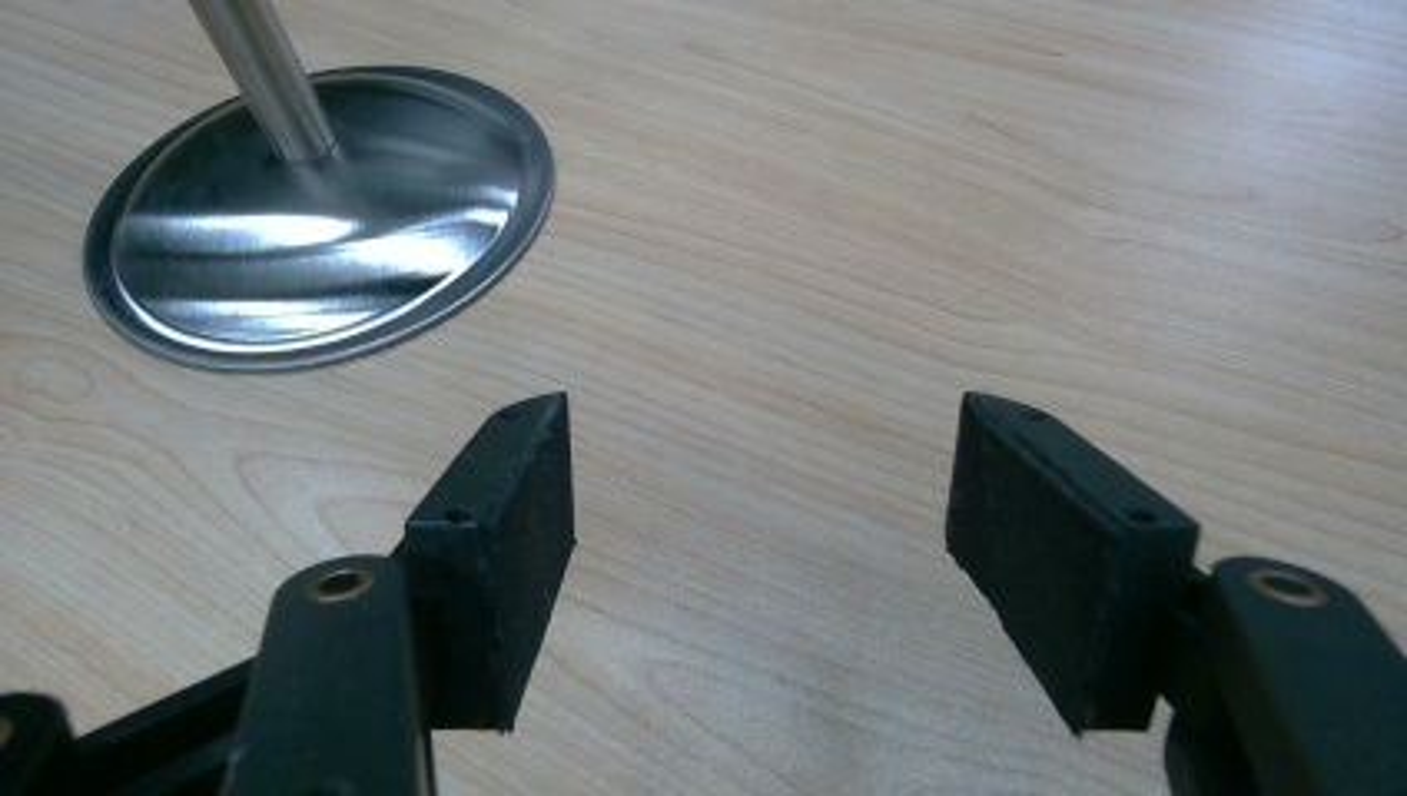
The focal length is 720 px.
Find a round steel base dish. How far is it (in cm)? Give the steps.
Location: (270, 263)
Edges: (90, 291), (550, 149)
Apparent span = √((550 − 90)² + (291 − 149)²) = 481 px
True span ≈ 14.4 cm
Distance = focal length × true span ÷ apparent span = 720 × 14.4 ÷ 481 = 21.6 cm
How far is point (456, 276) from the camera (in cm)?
21.2
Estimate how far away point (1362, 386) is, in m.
0.194
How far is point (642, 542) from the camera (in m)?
0.169
